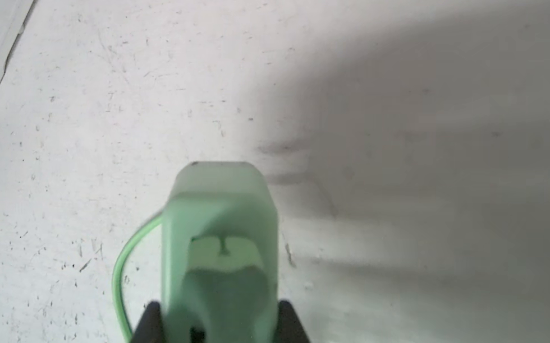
I'm trying to figure out how much farther back the spot at (333,319) is than the spot at (500,221). Any idea (inches)? A rough figure will do. Don't use digits.
One inch
Give the 3D distance separating the spot at (248,289) and the spot at (500,221). Give it in inches. A rough figure will do. Don't use digits.
Three inches
Could you estimate how far the spot at (248,289) is from the camera (inches)? A rough figure will do. Don't use digits.
Three inches
How far is the spot at (247,325) from me, looking through this camera (inches)? A rough figure will do. Don't use digits.
Three inches
Report the depth value at the spot at (431,209). Give it in inches. A rough figure will do. Don't use digits.
Five inches
What depth would a depth sensor at the camera report for the spot at (510,300) (inches)? A rough figure will do. Don't use digits.
Five inches
